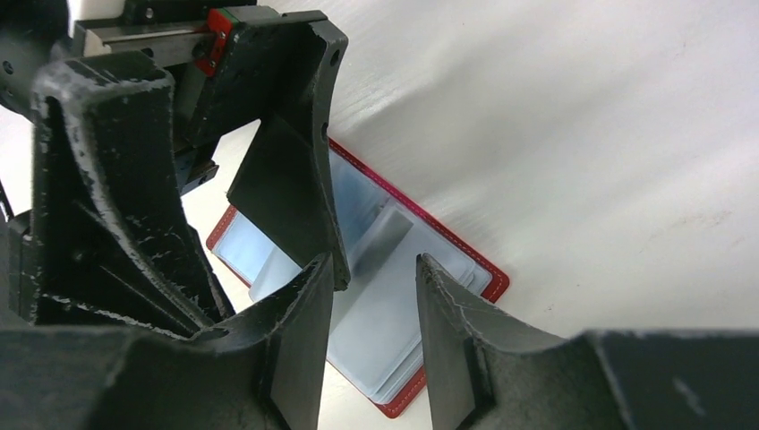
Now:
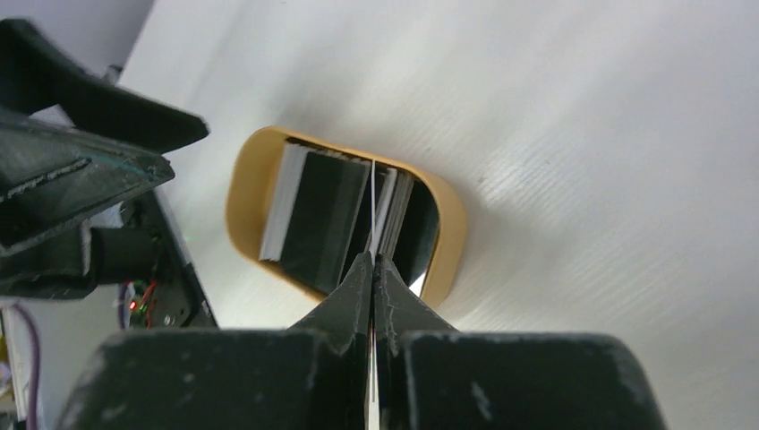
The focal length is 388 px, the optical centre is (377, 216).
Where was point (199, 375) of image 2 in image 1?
on the gripper
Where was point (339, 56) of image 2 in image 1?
out of view
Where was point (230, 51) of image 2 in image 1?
out of view
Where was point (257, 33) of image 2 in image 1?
out of view
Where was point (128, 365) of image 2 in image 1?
on the gripper
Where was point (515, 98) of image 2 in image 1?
out of view
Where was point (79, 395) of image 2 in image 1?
on the gripper
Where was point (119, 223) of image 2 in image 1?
out of view
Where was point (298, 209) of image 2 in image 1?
out of view
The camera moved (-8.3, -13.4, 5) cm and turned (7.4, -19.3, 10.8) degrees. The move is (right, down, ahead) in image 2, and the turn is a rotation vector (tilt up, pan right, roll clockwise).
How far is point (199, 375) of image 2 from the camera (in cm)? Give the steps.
In image 1: it moves with the camera, so can't triangulate
Depth by eye ~ 3.2 cm
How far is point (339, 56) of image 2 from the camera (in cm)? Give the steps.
In image 1: out of view, so can't triangulate
Depth by eye ~ 30.9 cm
